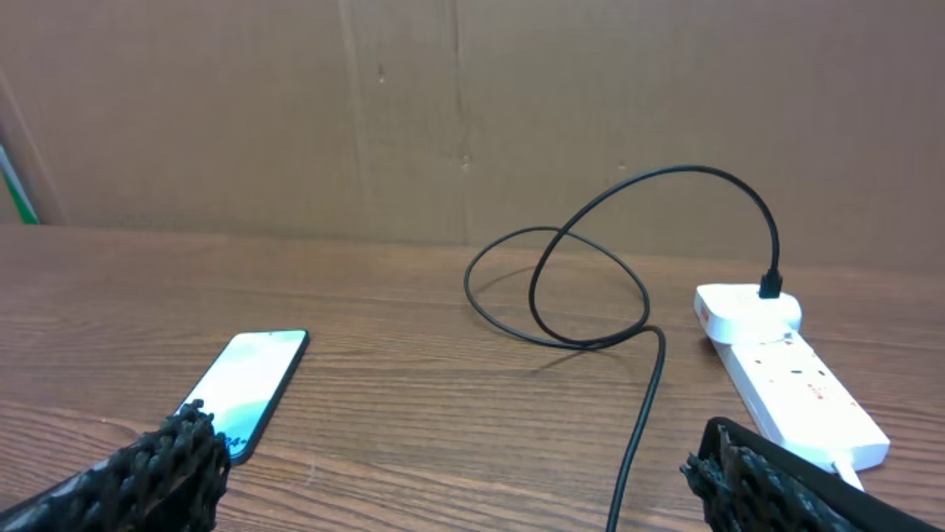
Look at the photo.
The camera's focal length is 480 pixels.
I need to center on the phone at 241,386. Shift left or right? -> left
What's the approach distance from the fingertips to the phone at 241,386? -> approximately 24.2 centimeters
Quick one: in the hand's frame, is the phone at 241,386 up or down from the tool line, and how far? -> down: 18.3 centimeters
